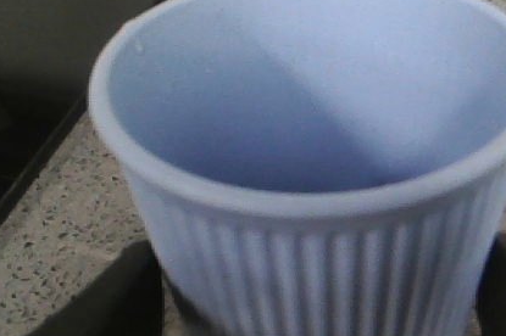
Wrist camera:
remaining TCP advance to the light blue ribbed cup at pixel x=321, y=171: 2.5 in
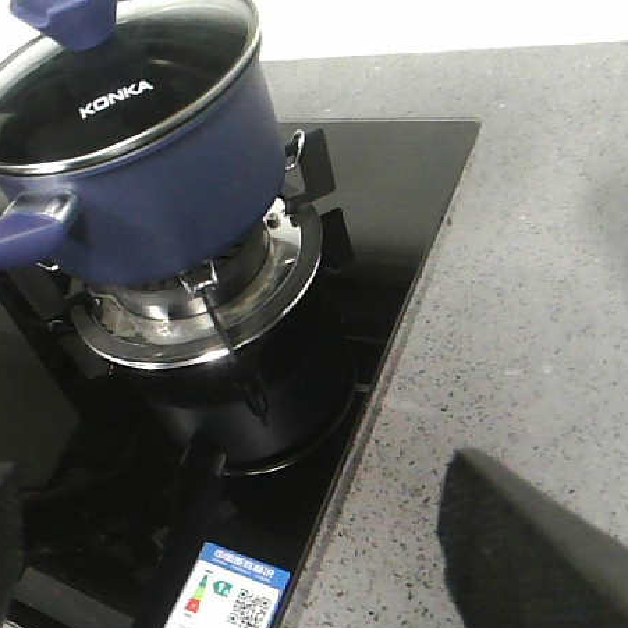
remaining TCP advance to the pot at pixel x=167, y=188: 8.9 in
